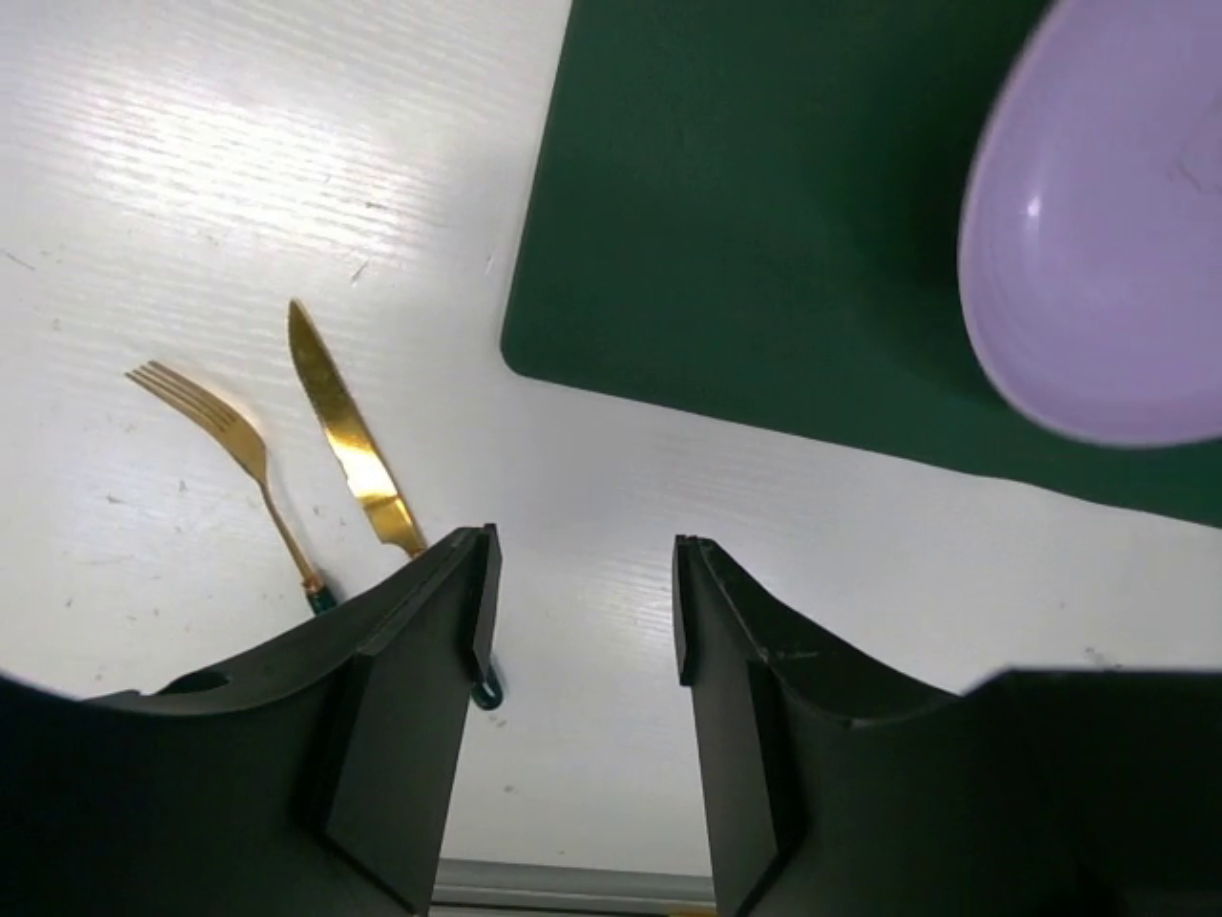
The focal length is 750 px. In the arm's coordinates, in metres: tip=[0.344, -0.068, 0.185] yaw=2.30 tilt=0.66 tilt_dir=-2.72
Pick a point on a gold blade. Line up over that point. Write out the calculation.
Gold blade: pixel (371, 482)
Spot straight below the gripper: (506, 400)
Error right in the image ≈ -0.056 m
Error up in the image ≈ -0.032 m
Image right, in the arm's axes = (cos(yaw), sin(yaw)) = (cos(2.30), sin(2.30)) = (-0.666, 0.746)
Image up, in the arm's axes = (-sin(yaw), cos(yaw)) = (-0.746, -0.666)
Move = error right × image right + error up × image up = -0.056 × (-0.666, 0.746) + (-0.032) × (-0.746, -0.666) = (0.061, -0.020) m
Goal = tip + move = (0.344, -0.068) + (0.061, -0.020) = (0.405, -0.088) m
Distance to move = √(0.061² + (-0.020)²) = 0.064 m
Already lined up (within 0.02 m)? 0.064 ≥ 0.02, so no
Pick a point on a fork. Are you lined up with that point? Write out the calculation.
Fork: pixel (159, 381)
Spot straight below the gripper: (506, 400)
Error right in the image ≈ -0.128 m
Error up in the image ≈ 0.013 m
Image right, in the arm's axes = (cos(yaw), sin(yaw)) = (cos(2.30), sin(2.30)) = (-0.666, 0.746)
Image up, in the arm's axes = (-sin(yaw), cos(yaw)) = (-0.746, -0.666)
Move = error right × image right + error up × image up = -0.128 × (-0.666, 0.746) + 0.013 × (-0.746, -0.666) = (0.076, -0.104) m
Goal = tip + move = (0.344, -0.068) + (0.076, -0.104) = (0.420, -0.172) m
Distance to move = √(0.076² + (-0.104)²) = 0.129 m
Lined up (within 0.02 m)? 0.129 ≥ 0.02, so no
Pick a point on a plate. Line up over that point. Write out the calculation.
Plate: pixel (1138, 314)
Spot straight below the gripper: (506, 400)
Error right in the image ≈ 0.224 m
Error up in the image ≈ 0.040 m
Image right, in the arm's axes = (cos(yaw), sin(yaw)) = (cos(2.30), sin(2.30)) = (-0.666, 0.746)
Image up, in the arm's axes = (-sin(yaw), cos(yaw)) = (-0.746, -0.666)
Move = error right × image right + error up × image up = 0.224 × (-0.666, 0.746) + 0.040 × (-0.746, -0.666) = (-0.179, 0.140) m
Goal = tip + move = (0.344, -0.068) + (-0.179, 0.140) = (0.165, 0.072) m
Distance to move = √((-0.179)² + 0.140²) = 0.227 m
Already lined up (within 0.02 m)? 0.227 ≥ 0.02, so no
